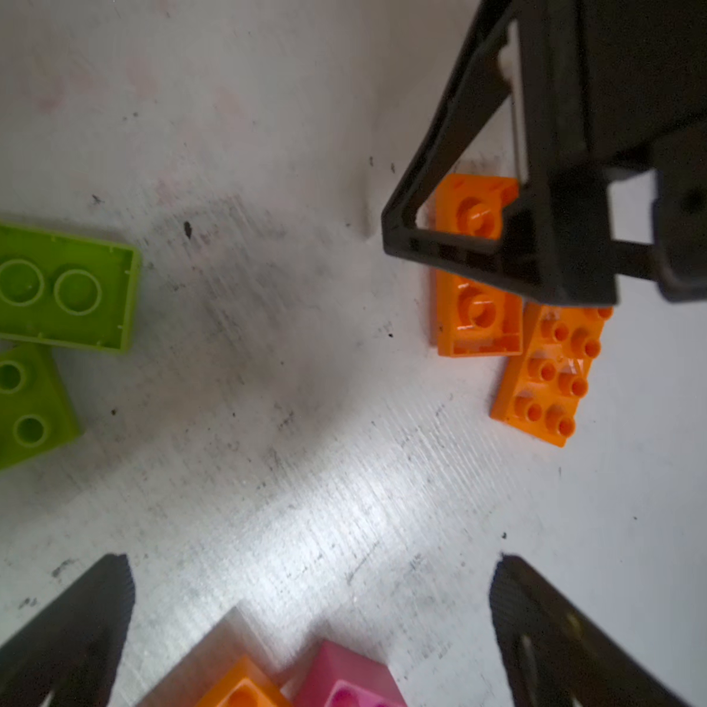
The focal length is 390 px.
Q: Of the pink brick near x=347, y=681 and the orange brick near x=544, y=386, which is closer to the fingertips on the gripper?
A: The pink brick
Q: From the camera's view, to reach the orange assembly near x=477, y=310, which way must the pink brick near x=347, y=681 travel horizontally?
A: Right
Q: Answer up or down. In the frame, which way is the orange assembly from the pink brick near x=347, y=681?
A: Up
